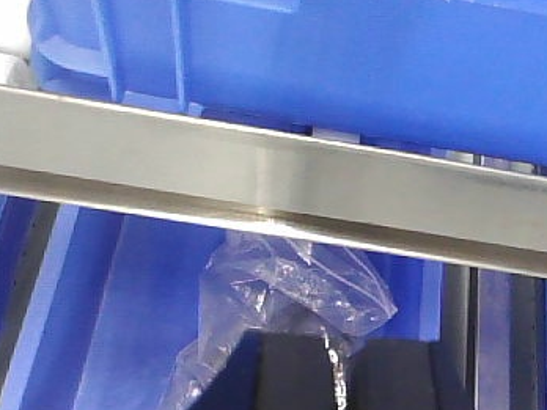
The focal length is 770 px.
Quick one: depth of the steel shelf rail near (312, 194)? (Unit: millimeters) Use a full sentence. The estimated depth of the steel shelf rail near (312, 194) from the camera is 336 mm.
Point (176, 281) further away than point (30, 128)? yep
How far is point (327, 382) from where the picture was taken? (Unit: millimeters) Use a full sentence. The scene depth at point (327, 382) is 102 mm.
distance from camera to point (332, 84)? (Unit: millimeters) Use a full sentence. The image puts point (332, 84) at a depth of 290 mm.
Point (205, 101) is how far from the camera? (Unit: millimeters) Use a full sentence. The image puts point (205, 101) at a depth of 317 mm.
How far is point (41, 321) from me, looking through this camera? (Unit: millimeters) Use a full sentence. The range from the camera to point (41, 321) is 651 mm.
